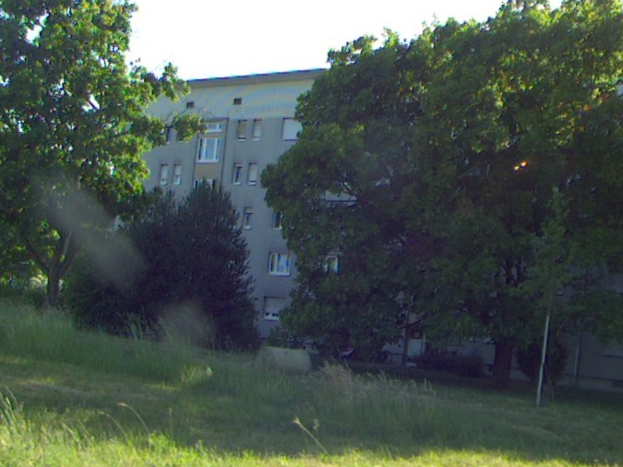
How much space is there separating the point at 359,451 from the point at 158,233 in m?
35.1

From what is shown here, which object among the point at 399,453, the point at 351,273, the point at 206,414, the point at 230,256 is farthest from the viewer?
the point at 230,256

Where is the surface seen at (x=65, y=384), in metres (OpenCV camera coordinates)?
(-3.89, 2.30, 14.16)

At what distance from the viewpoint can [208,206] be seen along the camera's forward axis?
145 feet

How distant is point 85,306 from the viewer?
42.4m

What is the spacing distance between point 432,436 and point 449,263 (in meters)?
16.0

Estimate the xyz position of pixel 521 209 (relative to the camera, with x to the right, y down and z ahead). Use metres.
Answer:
(6.82, -0.72, 30.23)

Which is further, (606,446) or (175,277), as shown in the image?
(175,277)

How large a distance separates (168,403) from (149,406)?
73 cm

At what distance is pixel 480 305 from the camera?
30881 millimetres

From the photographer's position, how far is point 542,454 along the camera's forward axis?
12.3 m

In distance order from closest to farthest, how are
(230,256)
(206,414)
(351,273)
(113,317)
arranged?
(206,414)
(351,273)
(113,317)
(230,256)

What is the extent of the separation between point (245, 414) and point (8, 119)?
70.4 feet

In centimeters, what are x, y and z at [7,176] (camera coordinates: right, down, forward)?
(-918, -161, 2764)

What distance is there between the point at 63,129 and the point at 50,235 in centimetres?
596

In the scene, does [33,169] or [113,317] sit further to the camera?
[113,317]

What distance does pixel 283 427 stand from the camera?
1194 centimetres

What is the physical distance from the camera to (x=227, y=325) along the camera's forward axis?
43838mm

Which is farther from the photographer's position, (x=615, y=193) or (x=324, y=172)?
(x=615, y=193)

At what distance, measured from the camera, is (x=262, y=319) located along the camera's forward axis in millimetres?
55627

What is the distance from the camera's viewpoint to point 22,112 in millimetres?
27585

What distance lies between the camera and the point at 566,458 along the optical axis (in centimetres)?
1217

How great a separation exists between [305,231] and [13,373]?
1653 centimetres
